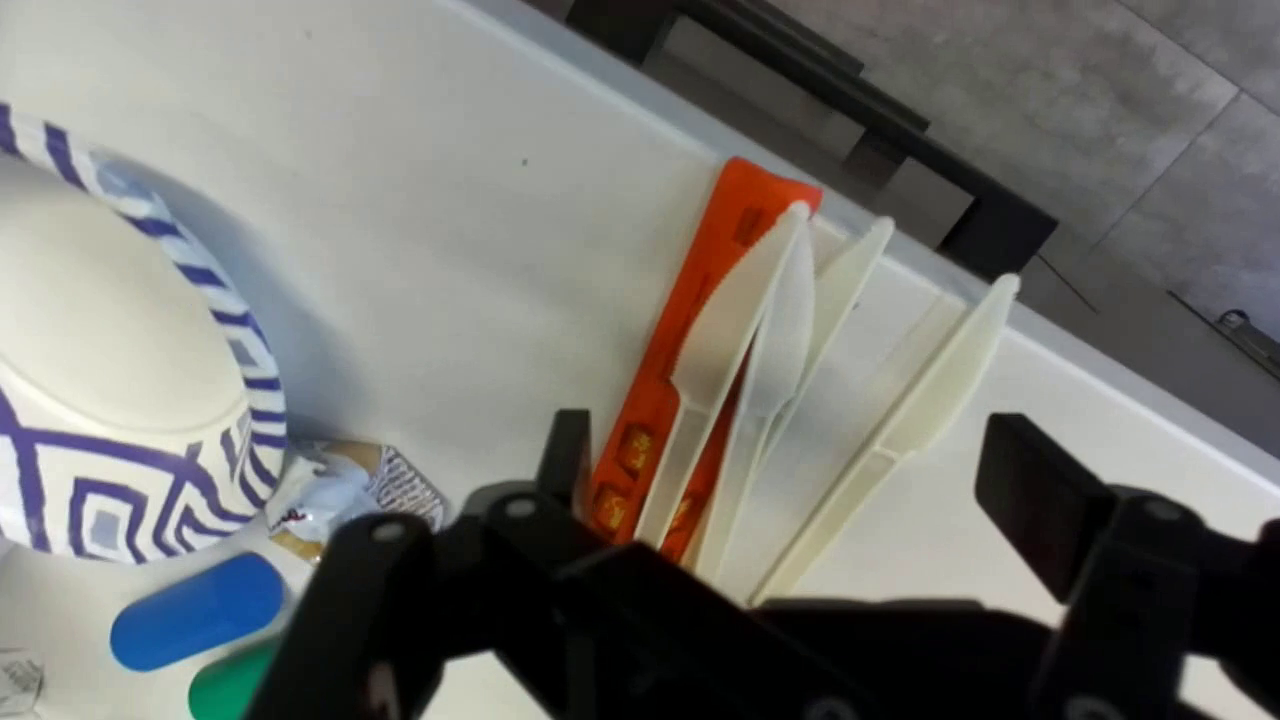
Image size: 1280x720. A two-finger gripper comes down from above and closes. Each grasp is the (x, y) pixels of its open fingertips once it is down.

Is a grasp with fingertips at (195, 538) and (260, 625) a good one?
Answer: Yes

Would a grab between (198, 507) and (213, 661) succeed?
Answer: No

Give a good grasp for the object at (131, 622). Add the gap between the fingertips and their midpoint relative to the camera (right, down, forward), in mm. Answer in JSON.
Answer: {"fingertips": [[123, 596], [298, 587]], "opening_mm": 79, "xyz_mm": [-175, 92, 295]}

